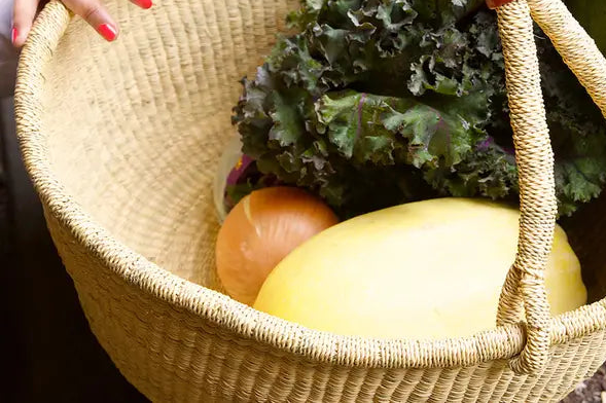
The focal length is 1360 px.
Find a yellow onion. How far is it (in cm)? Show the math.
Location: (265, 235)
Opposite edges: (219, 279), (310, 193)
Apparent size = √((310 - 219)² + (279 - 193)²) = 125 px
Real size ≈ 8.7 cm
Depth = focal length × real size / apparent size = 1360 × 8.7 / 125 = 94.7 cm
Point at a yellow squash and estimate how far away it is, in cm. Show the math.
Location: (412, 271)
Opposite edges: (260, 290), (575, 256)
Apparent size = √((575 - 260)² + (290 - 256)²) = 317 px
Real size ≈ 19.9 cm
Depth = focal length × real size / apparent size = 1360 × 19.9 / 317 = 85.4 cm
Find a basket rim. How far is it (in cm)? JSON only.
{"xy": [273, 325], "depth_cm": 73.0}
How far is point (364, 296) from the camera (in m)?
0.836
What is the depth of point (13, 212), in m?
1.179
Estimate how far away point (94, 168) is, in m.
0.967
